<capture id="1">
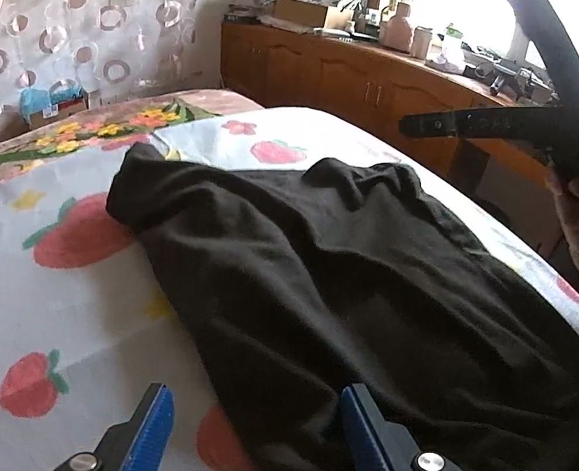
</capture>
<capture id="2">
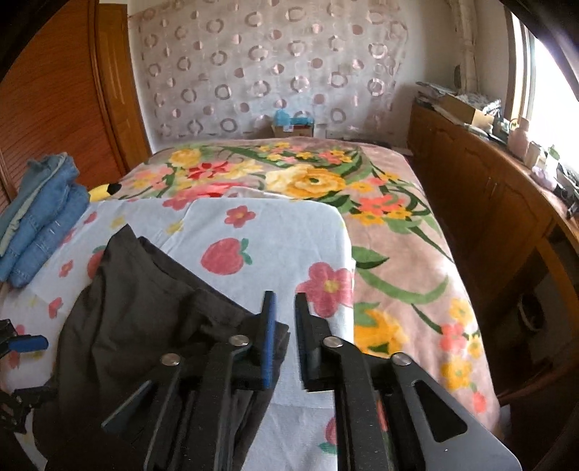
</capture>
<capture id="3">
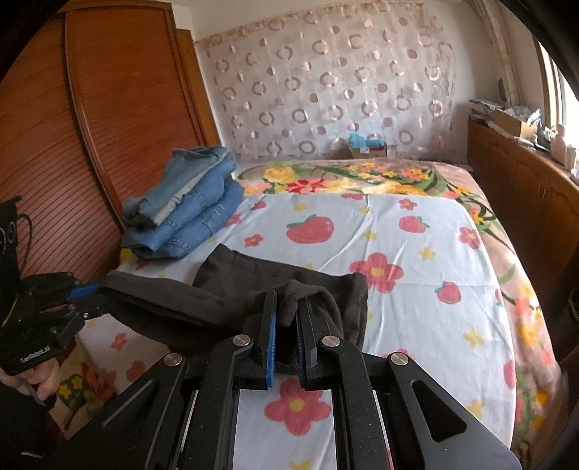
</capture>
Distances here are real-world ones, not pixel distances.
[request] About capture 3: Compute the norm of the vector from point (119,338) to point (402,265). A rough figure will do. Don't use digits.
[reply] forty-one centimetres
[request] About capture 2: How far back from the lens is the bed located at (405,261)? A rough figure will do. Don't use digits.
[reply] fifty-one centimetres
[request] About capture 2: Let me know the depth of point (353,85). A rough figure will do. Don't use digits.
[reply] one hundred thirty-five centimetres
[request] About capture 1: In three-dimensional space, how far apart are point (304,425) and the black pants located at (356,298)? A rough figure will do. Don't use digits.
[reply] seven centimetres
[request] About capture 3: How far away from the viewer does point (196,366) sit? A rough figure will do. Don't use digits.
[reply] seven centimetres
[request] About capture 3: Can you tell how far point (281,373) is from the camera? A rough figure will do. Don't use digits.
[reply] eighteen centimetres
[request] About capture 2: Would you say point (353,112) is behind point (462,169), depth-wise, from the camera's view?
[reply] yes
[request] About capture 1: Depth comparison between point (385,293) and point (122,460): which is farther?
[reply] point (385,293)
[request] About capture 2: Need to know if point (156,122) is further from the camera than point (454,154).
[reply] yes
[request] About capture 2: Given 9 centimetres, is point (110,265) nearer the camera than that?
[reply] no
